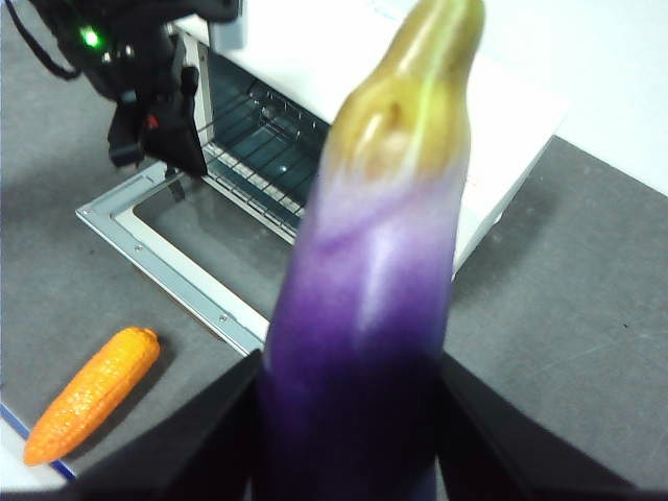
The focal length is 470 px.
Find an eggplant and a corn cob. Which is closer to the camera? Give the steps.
Eggplant: pixel (380, 283), depth ~ 8.6 cm
Corn cob: pixel (94, 392), depth ~ 39.7 cm
Compare the depths: 8.6 < 39.7
Closer to the camera: eggplant
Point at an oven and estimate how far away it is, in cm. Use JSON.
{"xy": [508, 125], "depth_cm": 44.0}
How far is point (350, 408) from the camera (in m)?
0.086
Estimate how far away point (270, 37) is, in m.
0.457
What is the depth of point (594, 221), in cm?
68.2
